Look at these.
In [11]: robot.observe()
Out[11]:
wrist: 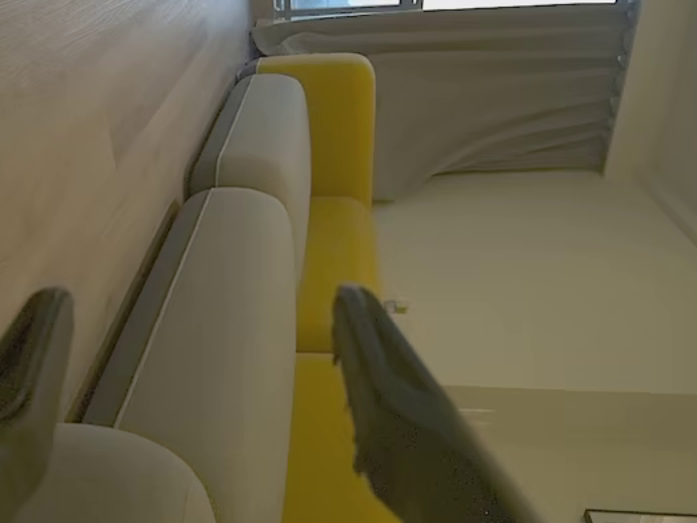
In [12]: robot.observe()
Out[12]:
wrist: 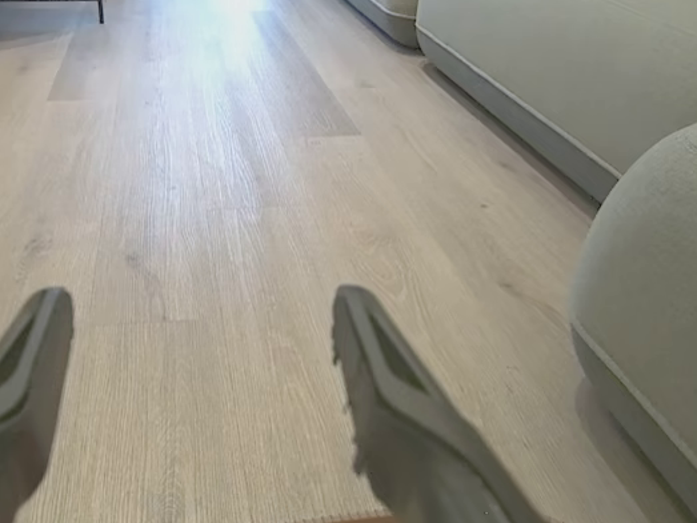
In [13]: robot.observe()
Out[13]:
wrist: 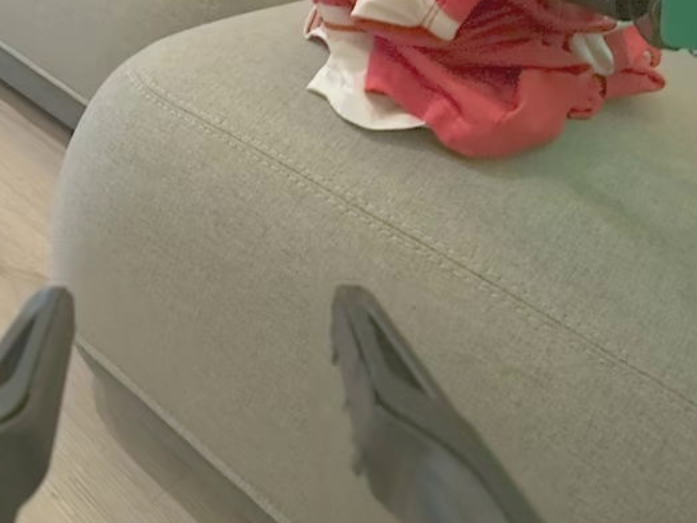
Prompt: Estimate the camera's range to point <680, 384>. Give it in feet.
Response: 1.0 feet

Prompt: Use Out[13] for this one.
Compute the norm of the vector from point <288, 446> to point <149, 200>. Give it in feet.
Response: 0.6 feet

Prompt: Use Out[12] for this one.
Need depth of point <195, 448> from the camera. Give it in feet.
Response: 2.3 feet

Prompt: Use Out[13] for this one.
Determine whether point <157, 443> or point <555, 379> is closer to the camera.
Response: point <555, 379>

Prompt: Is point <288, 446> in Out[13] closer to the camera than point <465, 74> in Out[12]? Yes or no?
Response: yes

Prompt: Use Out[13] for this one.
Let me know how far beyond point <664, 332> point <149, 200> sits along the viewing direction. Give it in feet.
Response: 0.2 feet

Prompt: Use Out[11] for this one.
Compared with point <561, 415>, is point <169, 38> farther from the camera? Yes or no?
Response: no

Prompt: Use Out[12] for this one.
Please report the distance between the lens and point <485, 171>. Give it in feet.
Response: 4.4 feet

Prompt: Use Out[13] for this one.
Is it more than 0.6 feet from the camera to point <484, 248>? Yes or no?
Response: yes

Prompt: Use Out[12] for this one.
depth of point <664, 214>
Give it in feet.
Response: 2.1 feet

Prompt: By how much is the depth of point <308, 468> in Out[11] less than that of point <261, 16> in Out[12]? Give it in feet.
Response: 1.8 feet

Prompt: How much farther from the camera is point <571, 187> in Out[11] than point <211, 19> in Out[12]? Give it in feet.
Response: 5.9 feet

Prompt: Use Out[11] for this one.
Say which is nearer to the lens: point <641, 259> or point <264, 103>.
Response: point <264, 103>

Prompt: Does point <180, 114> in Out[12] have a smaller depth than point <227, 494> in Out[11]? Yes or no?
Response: no

